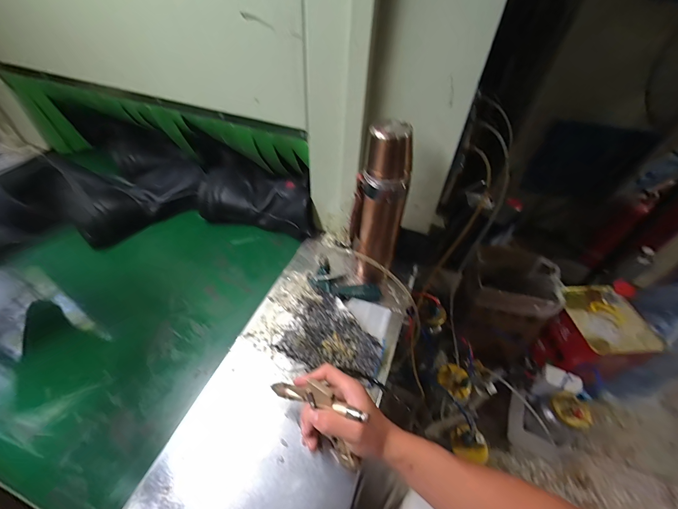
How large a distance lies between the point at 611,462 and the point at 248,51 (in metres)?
1.540

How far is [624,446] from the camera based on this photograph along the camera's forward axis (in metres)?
1.037

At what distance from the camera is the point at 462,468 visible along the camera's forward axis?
1.164ft

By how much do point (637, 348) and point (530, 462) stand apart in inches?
19.33

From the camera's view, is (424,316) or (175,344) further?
(424,316)

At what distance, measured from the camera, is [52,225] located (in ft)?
1.240

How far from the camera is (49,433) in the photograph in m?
0.414

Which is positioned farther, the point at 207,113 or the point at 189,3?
the point at 207,113

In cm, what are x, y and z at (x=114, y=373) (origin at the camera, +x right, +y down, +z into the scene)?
(-33.3, 17.7, 46.1)

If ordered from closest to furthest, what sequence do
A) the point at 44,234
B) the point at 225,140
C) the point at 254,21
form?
1. the point at 44,234
2. the point at 254,21
3. the point at 225,140

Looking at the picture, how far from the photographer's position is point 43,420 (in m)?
0.424

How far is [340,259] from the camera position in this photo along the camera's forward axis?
0.623 m

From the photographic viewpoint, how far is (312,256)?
2.072 feet

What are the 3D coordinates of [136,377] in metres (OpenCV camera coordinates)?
(-0.301, 0.182, 0.460)

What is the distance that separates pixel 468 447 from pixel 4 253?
1.039 metres

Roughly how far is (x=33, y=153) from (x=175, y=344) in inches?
31.56

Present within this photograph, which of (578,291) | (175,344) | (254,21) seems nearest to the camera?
(254,21)

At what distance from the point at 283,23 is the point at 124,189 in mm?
499

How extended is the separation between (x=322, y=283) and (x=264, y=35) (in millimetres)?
390

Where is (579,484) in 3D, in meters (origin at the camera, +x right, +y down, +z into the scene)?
(0.754, 0.723, 0.976)

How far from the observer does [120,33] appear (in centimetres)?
50.4

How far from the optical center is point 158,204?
689 millimetres
